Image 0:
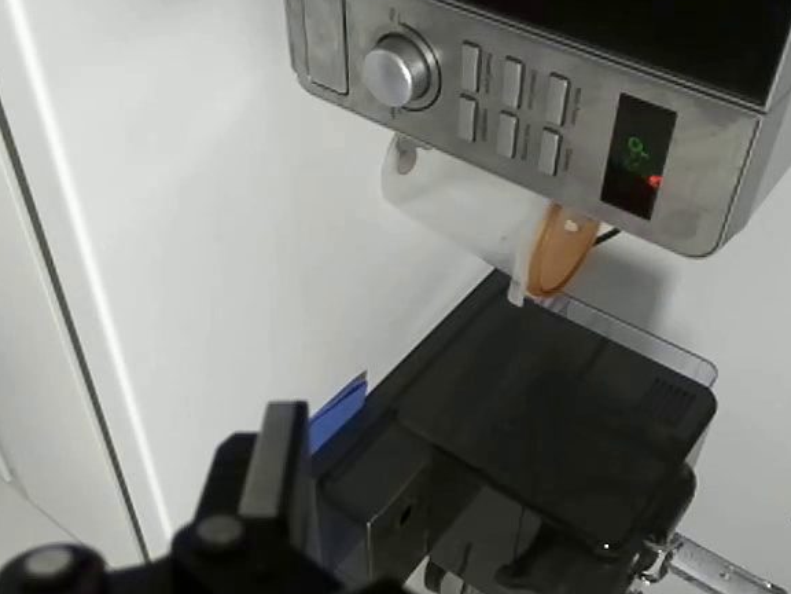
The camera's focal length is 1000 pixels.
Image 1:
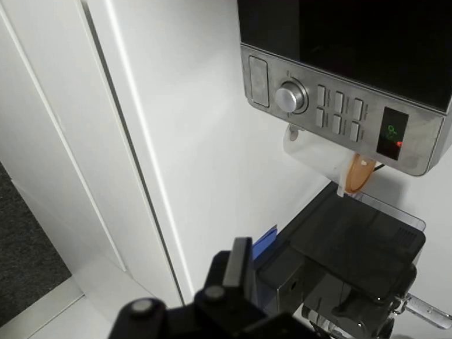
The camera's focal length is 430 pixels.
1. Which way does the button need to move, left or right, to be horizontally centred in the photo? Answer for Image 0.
left
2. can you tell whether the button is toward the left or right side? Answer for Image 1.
right
